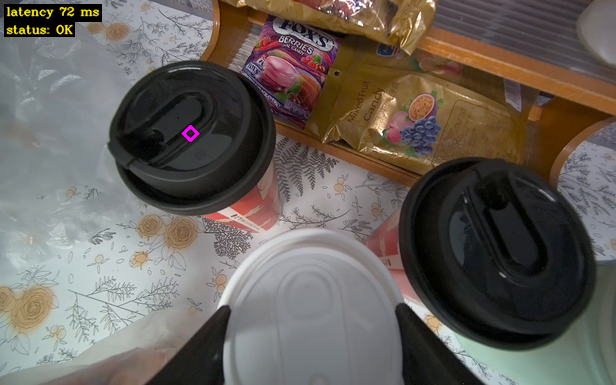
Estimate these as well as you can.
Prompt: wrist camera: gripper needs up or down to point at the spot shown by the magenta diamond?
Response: Up

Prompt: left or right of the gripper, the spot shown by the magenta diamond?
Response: Left

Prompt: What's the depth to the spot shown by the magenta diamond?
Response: ~10.9cm

